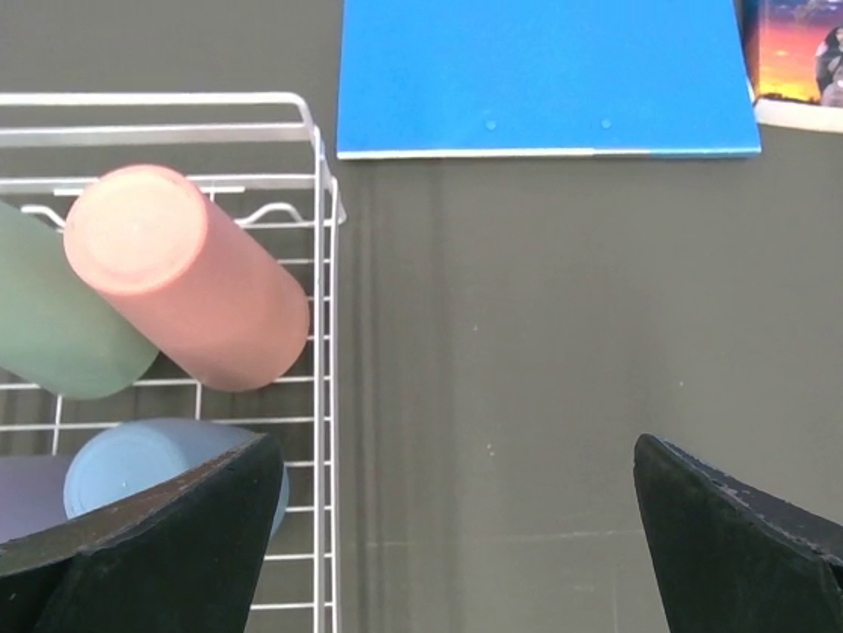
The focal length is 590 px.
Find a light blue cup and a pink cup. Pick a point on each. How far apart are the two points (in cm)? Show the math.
Light blue cup: pixel (141, 453), depth ≈ 24.5 cm
Pink cup: pixel (166, 257), depth ≈ 24.2 cm
Offset in the image plane ≈ 8.2 cm
Depth offset = 24.5 − 24.2 = 0.3 cm
Distance = √(offset in the image plane² + depth offset²) = √(8.2² + 0.3²) = 8.2 cm
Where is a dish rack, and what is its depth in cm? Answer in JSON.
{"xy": [240, 159], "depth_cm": 44.6}
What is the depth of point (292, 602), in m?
0.372
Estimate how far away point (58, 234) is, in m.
0.289
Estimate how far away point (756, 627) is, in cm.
8.9
